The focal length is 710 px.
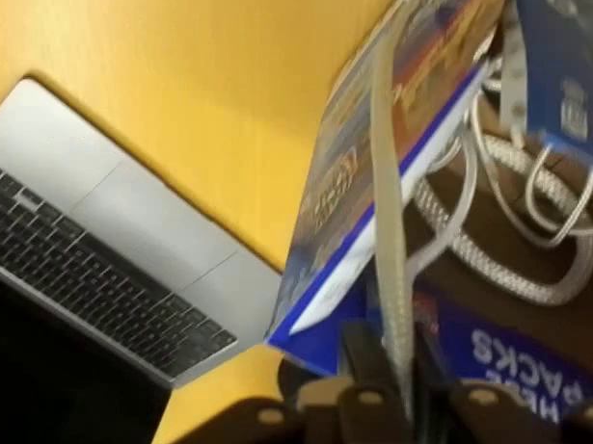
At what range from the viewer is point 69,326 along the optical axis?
0.67 meters

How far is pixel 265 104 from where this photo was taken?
502mm

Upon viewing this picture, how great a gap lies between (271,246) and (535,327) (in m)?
0.23

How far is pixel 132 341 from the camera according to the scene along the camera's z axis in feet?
2.20

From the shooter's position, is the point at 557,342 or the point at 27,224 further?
the point at 27,224

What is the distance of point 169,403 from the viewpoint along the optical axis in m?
0.74

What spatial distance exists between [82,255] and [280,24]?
27.2 centimetres

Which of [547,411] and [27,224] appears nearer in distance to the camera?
[547,411]

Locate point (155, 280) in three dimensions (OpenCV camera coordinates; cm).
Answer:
(-12.5, 5.2, 61.6)

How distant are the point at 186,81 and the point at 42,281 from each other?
0.834ft

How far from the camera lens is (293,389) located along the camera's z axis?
64.5 cm

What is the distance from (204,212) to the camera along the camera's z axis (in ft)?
1.86

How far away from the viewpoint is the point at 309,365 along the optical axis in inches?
12.67

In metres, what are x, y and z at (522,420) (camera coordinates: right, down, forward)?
(0.039, 0.034, 0.122)

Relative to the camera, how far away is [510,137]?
0.48 metres

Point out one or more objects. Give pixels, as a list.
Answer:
- white rope [388,162]

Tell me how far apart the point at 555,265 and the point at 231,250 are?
248 millimetres

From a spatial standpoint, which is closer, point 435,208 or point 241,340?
point 435,208
